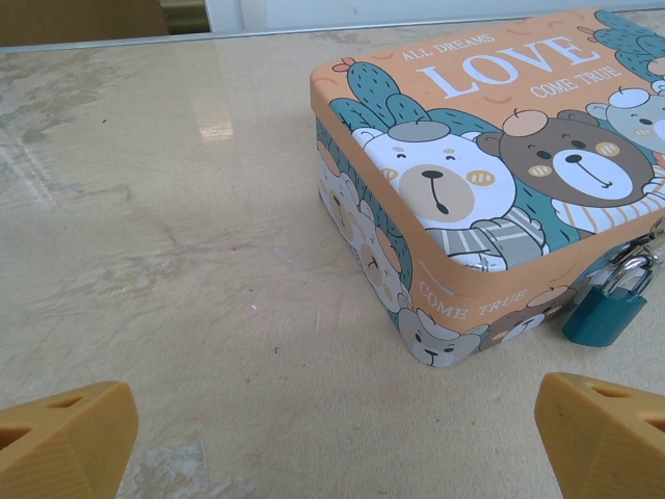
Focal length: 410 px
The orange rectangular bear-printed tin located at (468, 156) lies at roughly 141 mm from the camera.
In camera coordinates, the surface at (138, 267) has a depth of 205 mm.
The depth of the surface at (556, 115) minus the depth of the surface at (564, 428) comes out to 74 mm.
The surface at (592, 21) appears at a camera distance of 208 mm.
